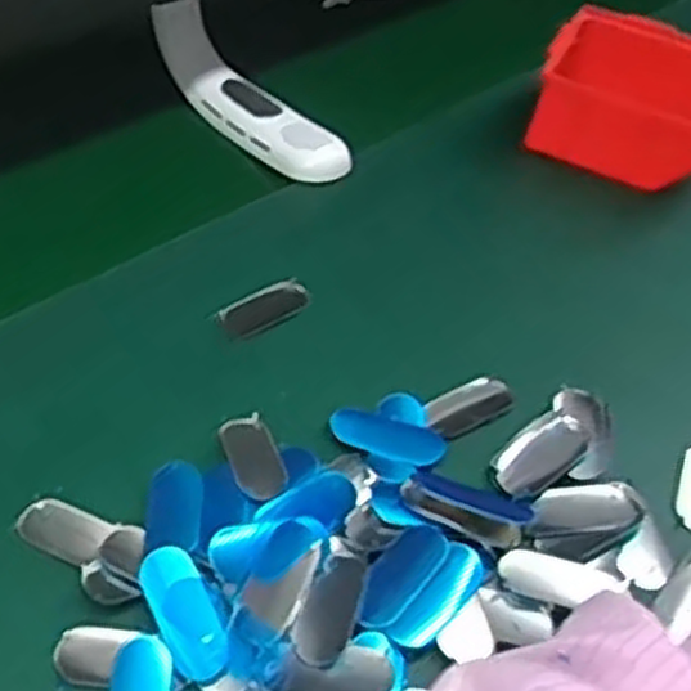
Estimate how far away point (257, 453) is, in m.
0.505
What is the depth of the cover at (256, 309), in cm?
60.5
